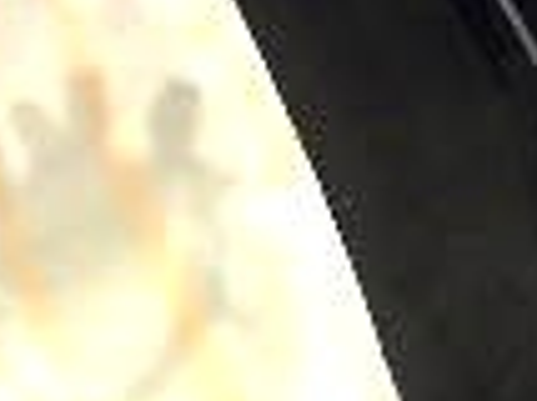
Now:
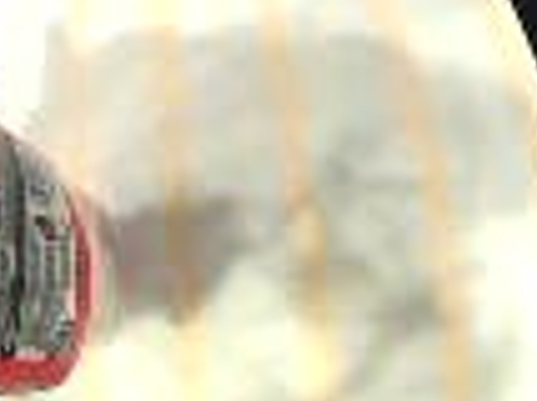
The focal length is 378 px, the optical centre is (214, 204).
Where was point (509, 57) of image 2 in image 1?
out of view
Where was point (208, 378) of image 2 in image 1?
out of view
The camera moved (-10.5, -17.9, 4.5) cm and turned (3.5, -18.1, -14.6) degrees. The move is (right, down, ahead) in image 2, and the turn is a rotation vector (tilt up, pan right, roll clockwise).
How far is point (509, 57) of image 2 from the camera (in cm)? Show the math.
In image 1: out of view, so can't triangulate
Depth ≈ 16.6 cm
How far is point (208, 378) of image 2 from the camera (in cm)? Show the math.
In image 1: out of view, so can't triangulate
Depth ≈ 18.1 cm
